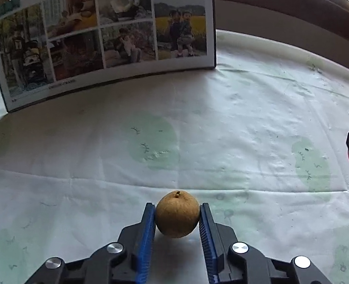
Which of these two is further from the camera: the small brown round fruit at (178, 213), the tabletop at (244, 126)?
tabletop

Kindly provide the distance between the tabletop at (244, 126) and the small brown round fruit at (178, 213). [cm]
12.4

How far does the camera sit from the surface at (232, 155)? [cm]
16.8

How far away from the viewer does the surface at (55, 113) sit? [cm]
20.2

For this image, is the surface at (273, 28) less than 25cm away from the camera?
No

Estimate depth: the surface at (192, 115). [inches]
7.9

